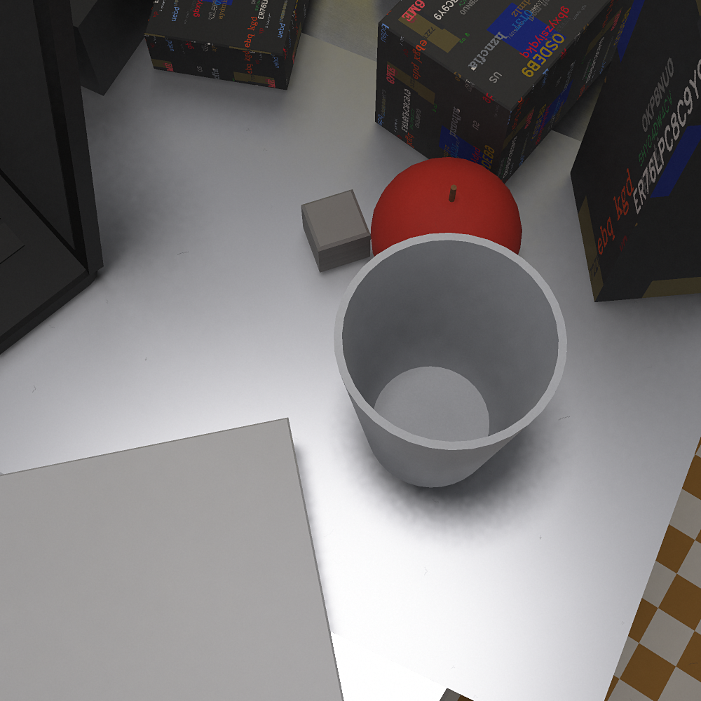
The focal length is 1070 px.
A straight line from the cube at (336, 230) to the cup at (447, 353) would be 7.5 centimetres long.
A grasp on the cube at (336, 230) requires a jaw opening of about 2.8 centimetres.
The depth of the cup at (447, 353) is 47.2 centimetres.
